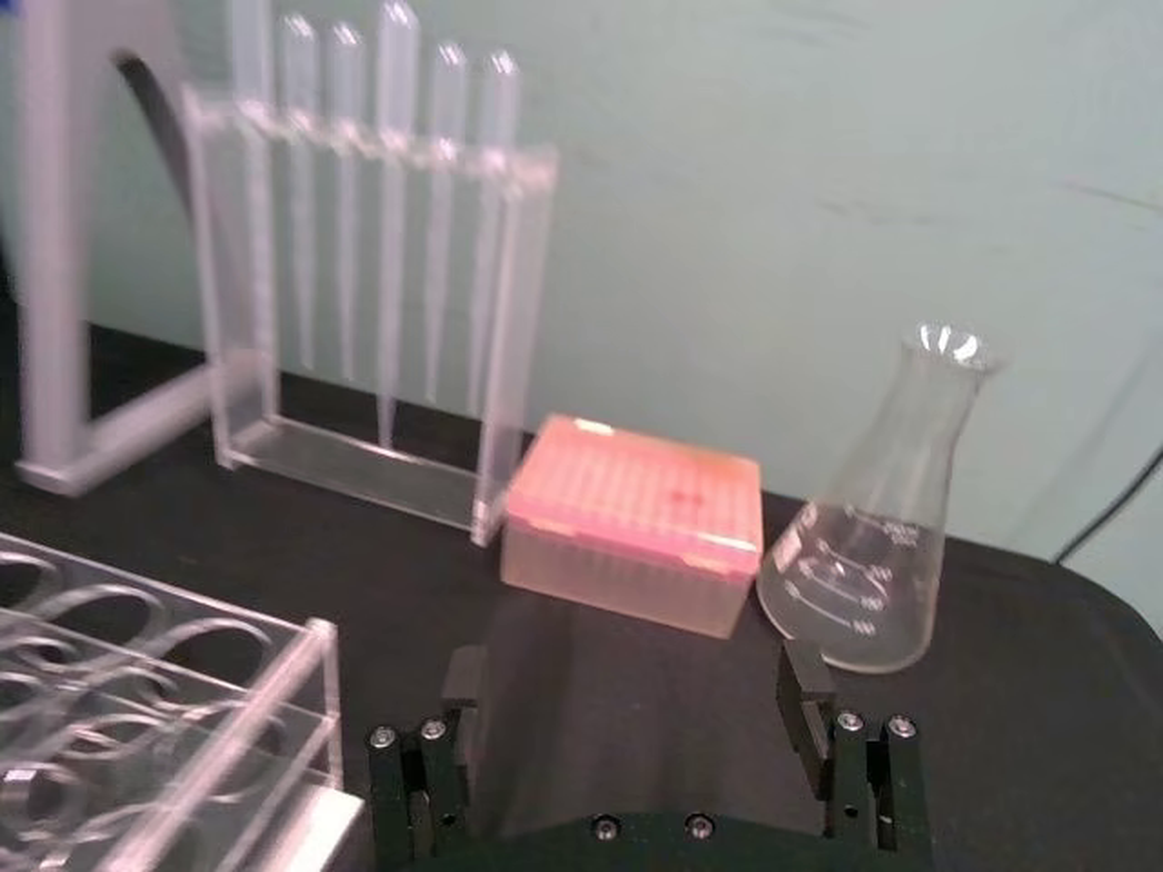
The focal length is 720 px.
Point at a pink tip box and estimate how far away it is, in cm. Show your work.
Position in the image: (636, 525)
Edges: (509, 492), (761, 555)
Size in pixels = sqrt((761 - 509)**2 + (555 - 492)**2) = 260 px
Physical size ~ 11.4 cm
Distance from the camera = focal length * physical size / size in pixels = 720 * 11.4 / 260 = 31.6 cm
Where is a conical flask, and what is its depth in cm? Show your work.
Position in the image: (849, 576)
Edges: (831, 661), (911, 333)
Size in pixels = sqrt((911 - 831)**2 + (661 - 333)**2) = 338 px
Physical size ~ 14.9 cm
Distance from the camera = focal length * physical size / size in pixels = 720 * 14.9 / 338 = 31.7 cm
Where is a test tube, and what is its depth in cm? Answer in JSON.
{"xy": [449, 68], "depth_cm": 28.5}
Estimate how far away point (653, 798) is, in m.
0.26
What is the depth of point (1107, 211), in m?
0.59
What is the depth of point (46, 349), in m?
0.33
